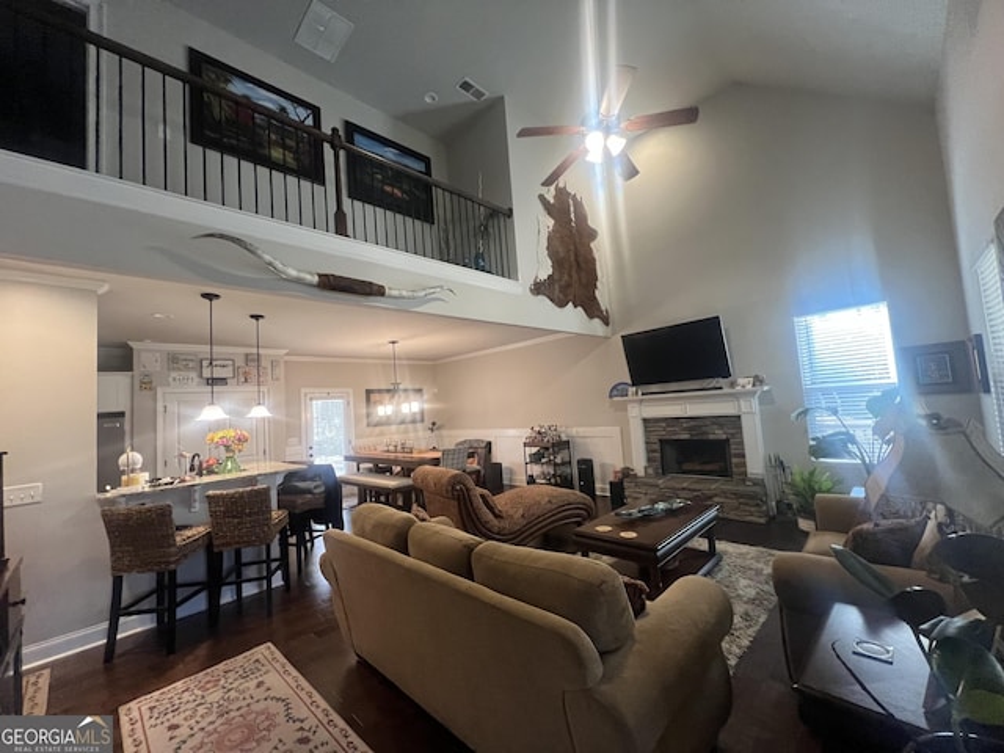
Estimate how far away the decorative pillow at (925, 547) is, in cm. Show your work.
Edges: (935, 510), (931, 576)
Real span ≈ 32.0 cm
Span in the image = √((935 − 931)² + (576 − 510)²) = 66 px
Focal length ≈ 410 px
Distance = focal length × real span / span in the image = 410 × 32.0 / 66 = 198.8 cm
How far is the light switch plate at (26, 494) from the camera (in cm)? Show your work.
Edges: (4, 497), (42, 492)
Real span ≈ 25.4 cm
Span in the image = √((42 − 4)² + (497 − 492)²) = 38 px
Distance = focal length × real span / span in the image = 410 × 25.4 / 38 = 274.1 cm
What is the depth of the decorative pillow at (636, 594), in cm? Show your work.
Edges: (625, 576), (639, 616)
Real span ≈ 17.4 cm
Span in the image = √((639 − 625)² + (616 − 576)²) = 42 px
Distance = focal length × real span / span in the image = 410 × 17.4 / 42 = 169.9 cm
